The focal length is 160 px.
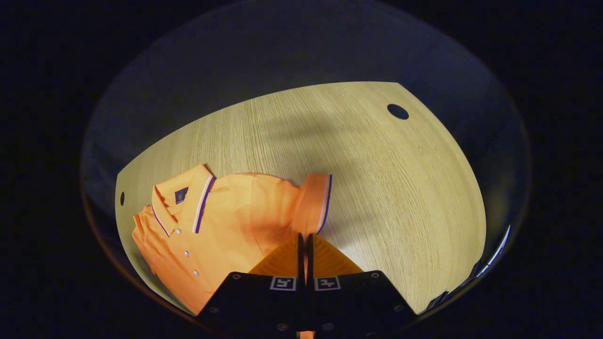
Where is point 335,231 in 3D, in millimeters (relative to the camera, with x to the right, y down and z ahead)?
(41, 82, 172)

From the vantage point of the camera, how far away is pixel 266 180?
0.207 meters

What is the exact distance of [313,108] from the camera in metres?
0.264

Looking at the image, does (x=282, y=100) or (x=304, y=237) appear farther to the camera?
(x=282, y=100)

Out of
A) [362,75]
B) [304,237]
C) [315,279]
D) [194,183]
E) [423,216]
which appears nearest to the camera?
[315,279]

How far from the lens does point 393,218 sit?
0.563 ft

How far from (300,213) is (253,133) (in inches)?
6.99

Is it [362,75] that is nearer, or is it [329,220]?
[329,220]

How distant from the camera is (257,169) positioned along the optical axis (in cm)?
21.7

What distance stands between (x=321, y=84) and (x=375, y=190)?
0.962 feet

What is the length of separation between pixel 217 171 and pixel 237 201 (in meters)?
0.072

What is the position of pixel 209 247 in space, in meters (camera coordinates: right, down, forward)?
(-0.132, 0.121, 0.160)

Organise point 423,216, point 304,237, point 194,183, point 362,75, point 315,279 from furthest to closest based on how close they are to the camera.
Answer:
1. point 362,75
2. point 194,183
3. point 423,216
4. point 304,237
5. point 315,279

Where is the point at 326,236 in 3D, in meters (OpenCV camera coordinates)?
(0.030, 0.088, 0.171)

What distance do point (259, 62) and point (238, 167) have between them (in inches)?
8.81

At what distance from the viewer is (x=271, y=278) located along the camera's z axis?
2.55 inches

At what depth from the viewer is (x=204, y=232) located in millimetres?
171

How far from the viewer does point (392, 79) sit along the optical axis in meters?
0.298

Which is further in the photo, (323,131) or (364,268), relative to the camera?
(323,131)

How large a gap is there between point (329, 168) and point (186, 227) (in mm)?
243

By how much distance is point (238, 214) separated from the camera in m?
0.188

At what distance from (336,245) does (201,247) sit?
7.52 inches

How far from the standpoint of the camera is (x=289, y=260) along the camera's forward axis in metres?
0.097
